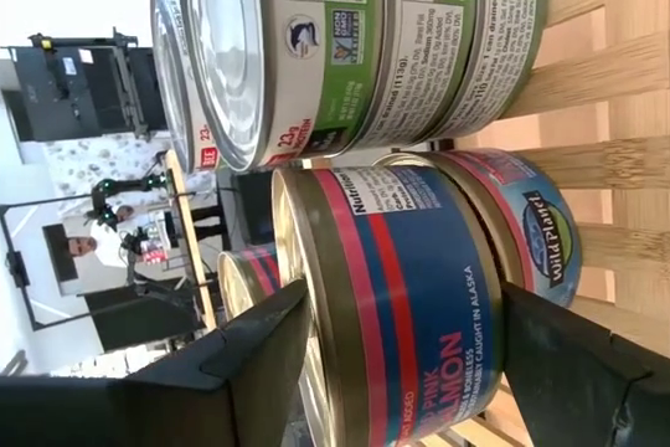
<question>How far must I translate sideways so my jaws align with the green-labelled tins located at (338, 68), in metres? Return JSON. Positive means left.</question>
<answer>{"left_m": 0.017}</answer>
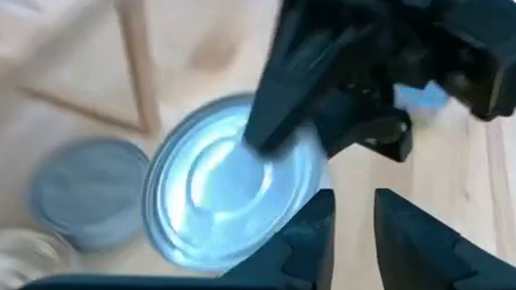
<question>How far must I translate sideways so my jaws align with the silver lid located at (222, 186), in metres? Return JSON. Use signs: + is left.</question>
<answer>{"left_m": 0.050}</answer>
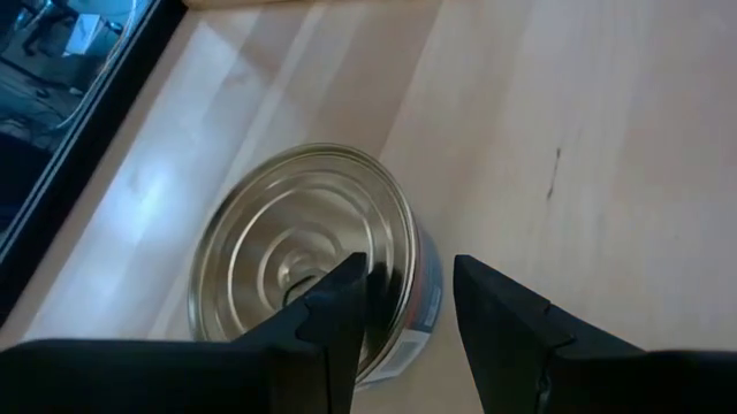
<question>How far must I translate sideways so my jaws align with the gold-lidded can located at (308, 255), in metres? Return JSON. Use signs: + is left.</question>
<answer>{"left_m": 0.031}</answer>
